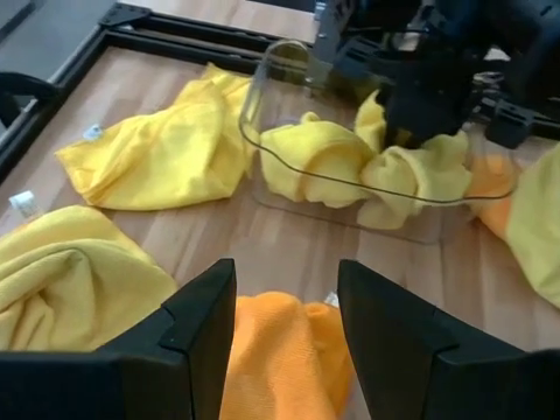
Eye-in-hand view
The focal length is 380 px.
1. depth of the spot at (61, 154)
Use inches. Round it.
17 inches.
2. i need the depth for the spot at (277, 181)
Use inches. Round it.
15 inches.
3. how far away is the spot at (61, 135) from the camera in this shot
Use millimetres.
457 millimetres.
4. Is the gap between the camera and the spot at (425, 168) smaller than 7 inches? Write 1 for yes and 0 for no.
0
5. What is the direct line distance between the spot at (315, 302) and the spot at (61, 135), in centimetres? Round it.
37 centimetres.
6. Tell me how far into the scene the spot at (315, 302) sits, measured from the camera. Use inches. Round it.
15 inches.
